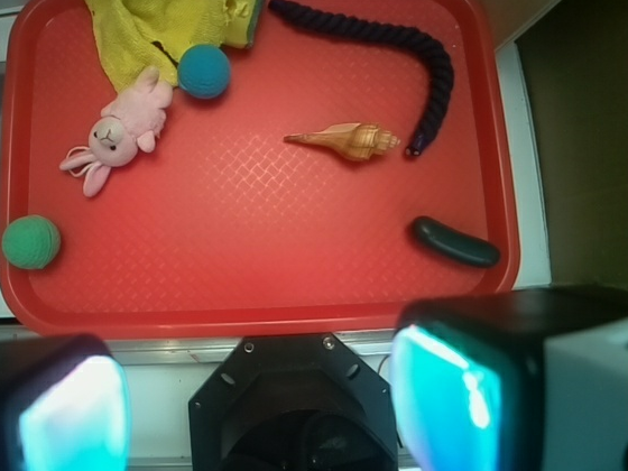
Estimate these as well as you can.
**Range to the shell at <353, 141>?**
Somewhere near 10.9 in.

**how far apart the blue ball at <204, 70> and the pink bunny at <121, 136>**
About 3.0 in.

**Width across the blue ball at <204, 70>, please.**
Close to 1.5 in.

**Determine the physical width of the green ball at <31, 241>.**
1.6 in wide.

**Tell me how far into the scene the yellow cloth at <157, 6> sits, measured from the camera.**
Roughly 10.8 in from the viewpoint.

